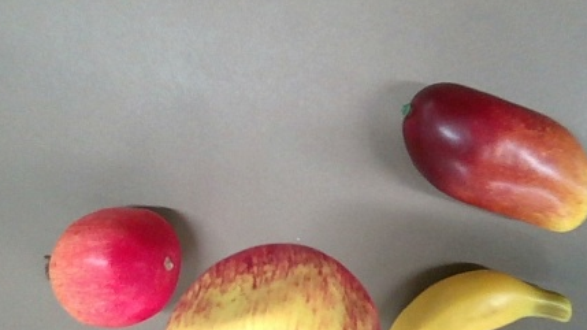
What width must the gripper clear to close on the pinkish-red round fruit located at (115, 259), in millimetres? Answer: 77 millimetres
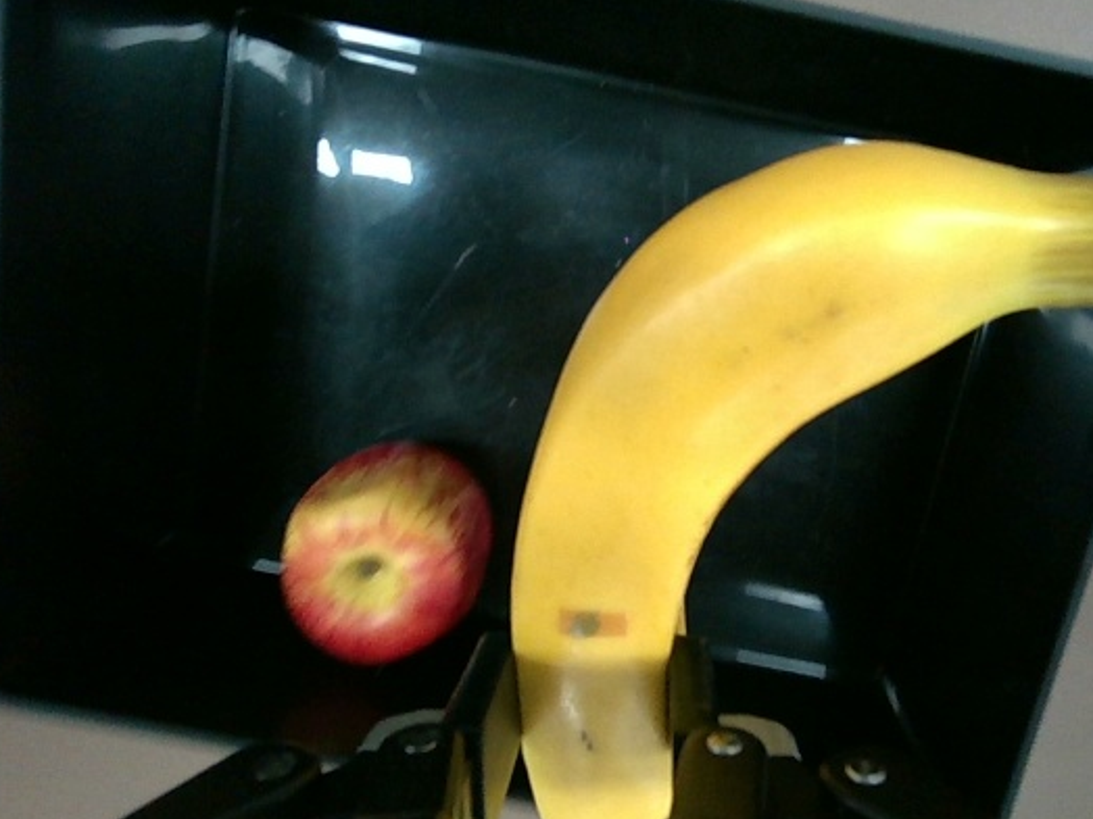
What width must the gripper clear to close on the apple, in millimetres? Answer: 78 millimetres
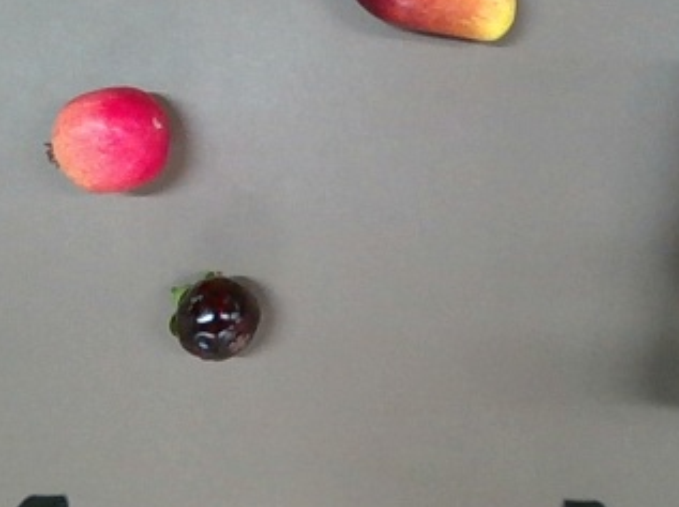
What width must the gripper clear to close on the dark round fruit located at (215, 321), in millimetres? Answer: 58 millimetres
